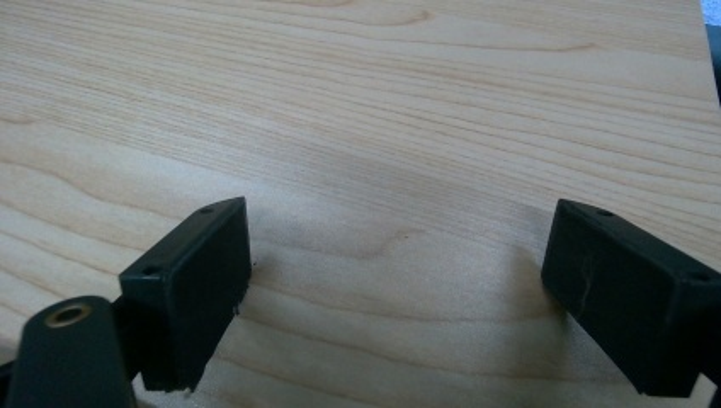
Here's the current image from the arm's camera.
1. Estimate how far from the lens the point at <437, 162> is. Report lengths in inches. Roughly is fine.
Roughly 5 inches from the viewpoint.
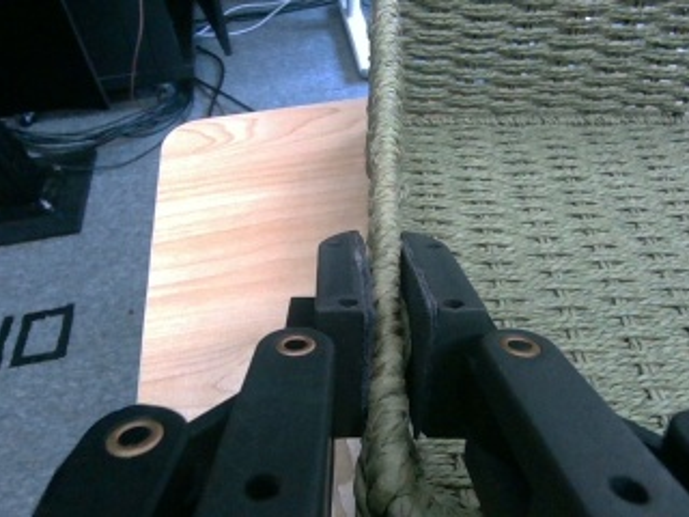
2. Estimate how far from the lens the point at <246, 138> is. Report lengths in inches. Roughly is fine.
Roughly 12 inches from the viewpoint.
